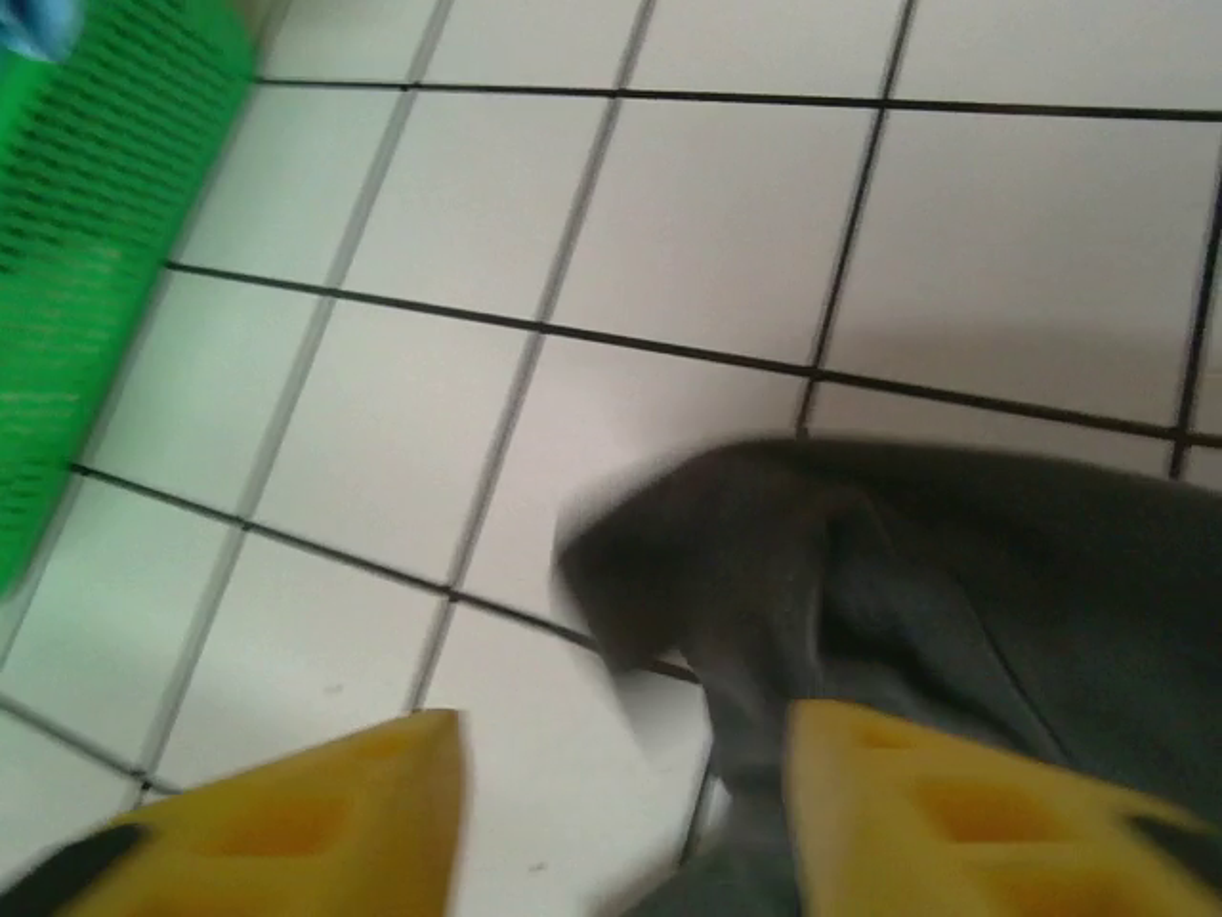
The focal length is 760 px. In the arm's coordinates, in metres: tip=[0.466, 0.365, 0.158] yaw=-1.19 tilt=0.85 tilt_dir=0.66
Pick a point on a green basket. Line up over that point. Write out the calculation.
Green basket: pixel (96, 228)
Going straight down, the gripper lands at: (764, 740)
Offset right in the image: about -0.243 m
Offset up in the image: about 0.194 m
Image right, in the arm's axes = (cos(yaw), sin(yaw)) = (cos(-1.19), sin(-1.19)) = (0.372, -0.928)
Image up, in the arm's axes = (-sin(yaw), cos(yaw)) = (0.928, 0.372)
Move = offset right * image right + offset up * image up = -0.243 * (0.372, -0.928) + 0.194 * (0.928, 0.372) = (0.090, 0.298) m
Goal = tip + move = (0.466, 0.365) + (0.090, 0.298) = (0.556, 0.663) m
Length of the move = sqrt(0.090^2 + 0.298^2) = 0.311 m
Lined up to begin with (within 0.02 m)? 0.311 >= 0.02, so no
